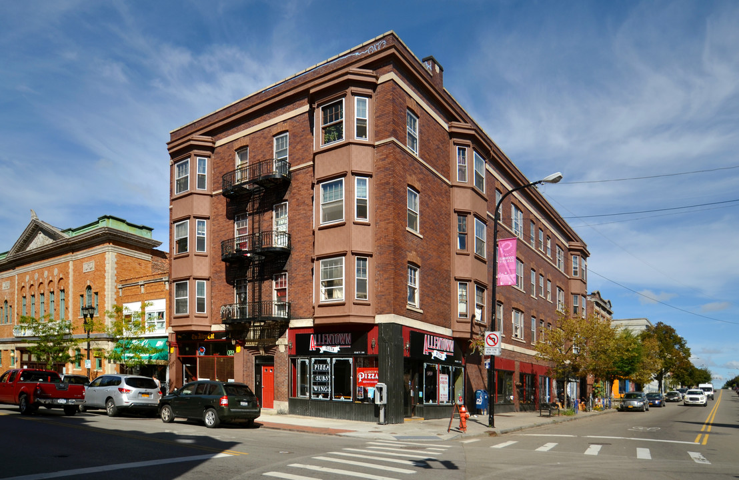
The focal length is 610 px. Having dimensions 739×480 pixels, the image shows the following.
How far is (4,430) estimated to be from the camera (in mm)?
17828

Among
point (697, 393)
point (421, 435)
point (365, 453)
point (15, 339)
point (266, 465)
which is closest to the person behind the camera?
point (266, 465)

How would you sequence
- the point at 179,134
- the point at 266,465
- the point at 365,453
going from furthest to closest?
the point at 179,134 → the point at 365,453 → the point at 266,465

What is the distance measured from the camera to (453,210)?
31469 millimetres

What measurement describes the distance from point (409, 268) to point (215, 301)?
37.6 feet

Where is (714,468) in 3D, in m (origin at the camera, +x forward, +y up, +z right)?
(13.92, -5.23, 7.91)

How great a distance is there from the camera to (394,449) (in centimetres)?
1642

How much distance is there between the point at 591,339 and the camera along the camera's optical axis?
128 ft

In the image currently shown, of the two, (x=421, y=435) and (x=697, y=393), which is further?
(x=697, y=393)

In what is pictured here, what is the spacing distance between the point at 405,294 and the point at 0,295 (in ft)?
145

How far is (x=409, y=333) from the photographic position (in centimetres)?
2606

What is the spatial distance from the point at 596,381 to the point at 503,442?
34.1 meters

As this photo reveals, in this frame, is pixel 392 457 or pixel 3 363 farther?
pixel 3 363

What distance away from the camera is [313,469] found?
477 inches

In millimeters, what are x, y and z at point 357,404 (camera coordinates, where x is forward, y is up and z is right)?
(25359, -6859, -515)

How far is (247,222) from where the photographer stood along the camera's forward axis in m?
31.3

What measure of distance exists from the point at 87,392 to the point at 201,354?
7.22 metres

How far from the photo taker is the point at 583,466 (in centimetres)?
1380

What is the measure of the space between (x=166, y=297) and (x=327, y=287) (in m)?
15.5

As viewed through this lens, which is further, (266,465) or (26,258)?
(26,258)

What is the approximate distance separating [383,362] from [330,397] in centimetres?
340

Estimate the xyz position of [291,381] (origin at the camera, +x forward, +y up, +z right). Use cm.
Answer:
(2788, -647, -359)

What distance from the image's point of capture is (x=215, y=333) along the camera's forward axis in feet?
105
